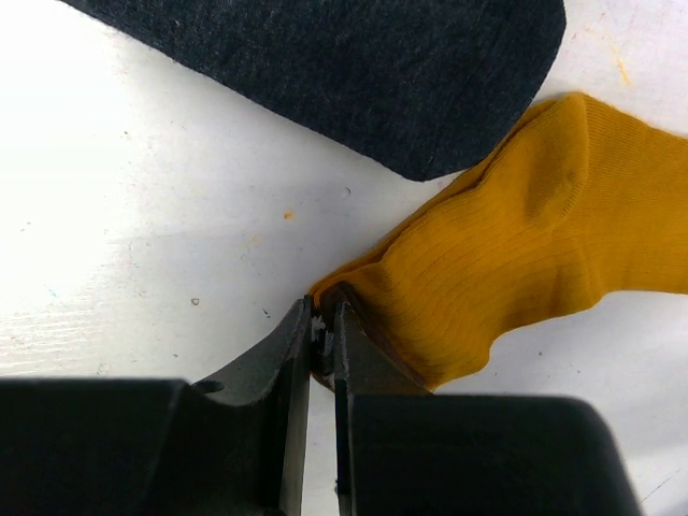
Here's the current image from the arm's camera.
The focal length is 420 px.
The spot at pixel <244, 79> has a depth from the camera of 0.114 metres.
The distance of the spot at pixel <683, 230> from the spot at pixel <487, 153> is about 0.139 metres.
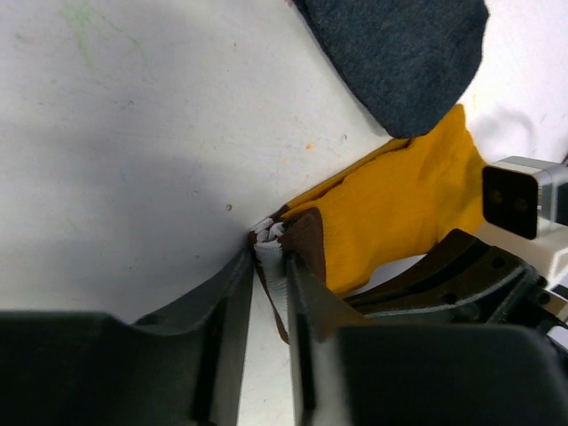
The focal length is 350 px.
The spot at pixel <227, 365> has a depth from the camera of 0.106 metres.
The distance of the spot at pixel <524, 287> from the spot at pixel <227, 365> is about 0.165 metres.
